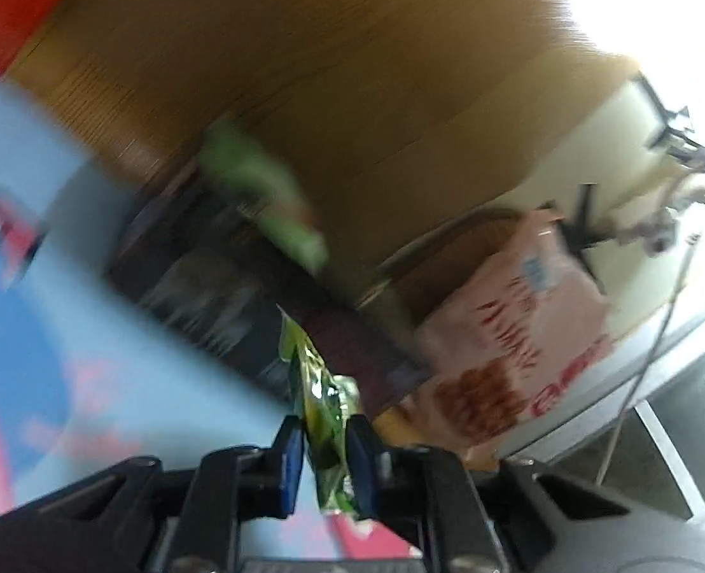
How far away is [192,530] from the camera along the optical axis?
0.065 meters

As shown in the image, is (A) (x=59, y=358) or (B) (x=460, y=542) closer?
(B) (x=460, y=542)

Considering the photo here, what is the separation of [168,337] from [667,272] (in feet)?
2.164

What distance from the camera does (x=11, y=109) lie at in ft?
0.734

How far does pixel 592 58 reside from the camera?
13.56 inches

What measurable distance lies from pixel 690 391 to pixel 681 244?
227mm

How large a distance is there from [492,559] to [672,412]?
0.718 metres

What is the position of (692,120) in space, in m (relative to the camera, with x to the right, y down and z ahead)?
(0.388, -0.195, 0.413)

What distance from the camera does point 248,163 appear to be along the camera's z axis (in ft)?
1.043

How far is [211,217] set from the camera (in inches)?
8.20

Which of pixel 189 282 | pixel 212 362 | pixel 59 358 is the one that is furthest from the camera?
pixel 212 362

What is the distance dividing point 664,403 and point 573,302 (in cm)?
33.8

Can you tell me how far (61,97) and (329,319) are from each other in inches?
9.77

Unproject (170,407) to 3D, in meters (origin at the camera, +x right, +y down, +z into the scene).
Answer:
(-0.085, 0.056, 0.204)

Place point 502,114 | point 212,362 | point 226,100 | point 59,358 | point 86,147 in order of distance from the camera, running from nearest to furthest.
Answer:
point 59,358 < point 212,362 < point 86,147 < point 226,100 < point 502,114

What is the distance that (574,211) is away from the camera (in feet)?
1.548

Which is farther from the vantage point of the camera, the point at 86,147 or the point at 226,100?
the point at 226,100

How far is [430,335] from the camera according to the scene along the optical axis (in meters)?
0.437

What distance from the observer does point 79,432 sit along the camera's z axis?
5.92 inches

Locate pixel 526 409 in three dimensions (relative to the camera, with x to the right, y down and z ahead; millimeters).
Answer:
(184, 127, 462)

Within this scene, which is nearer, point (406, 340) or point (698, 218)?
point (406, 340)

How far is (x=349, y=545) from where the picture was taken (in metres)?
0.244

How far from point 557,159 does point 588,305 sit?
153mm
